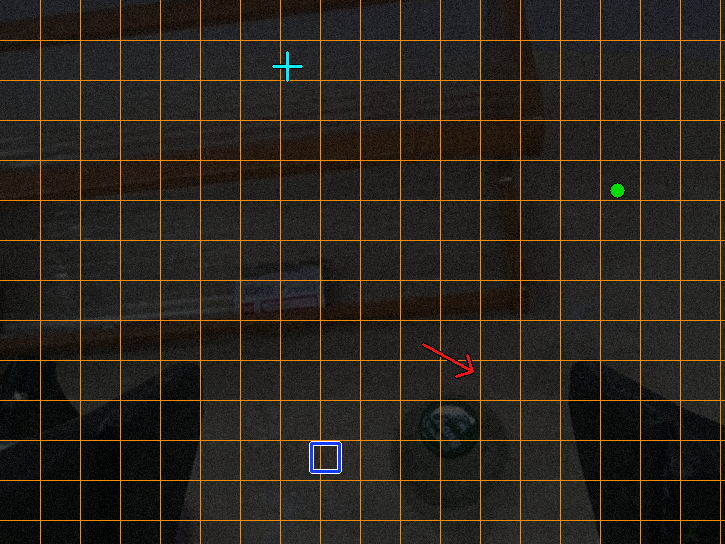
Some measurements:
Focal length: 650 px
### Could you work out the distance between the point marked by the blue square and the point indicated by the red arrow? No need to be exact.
Between the point marked by the blue square and the point indicated by the red arrow, the distance is 12 cm.

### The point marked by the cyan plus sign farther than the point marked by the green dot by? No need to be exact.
The point marked by the cyan plus sign sits deeper in the scene than the point marked by the green dot, by 10 cm.

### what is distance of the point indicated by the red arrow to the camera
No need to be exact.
Along the camera's viewing axis, the point indicated by the red arrow is 46 cm out.

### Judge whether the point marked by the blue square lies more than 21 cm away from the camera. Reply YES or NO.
YES

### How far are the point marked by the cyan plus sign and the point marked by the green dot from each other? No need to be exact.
The 3D distance between the point marked by the cyan plus sign and the point marked by the green dot comes to 32 cm.

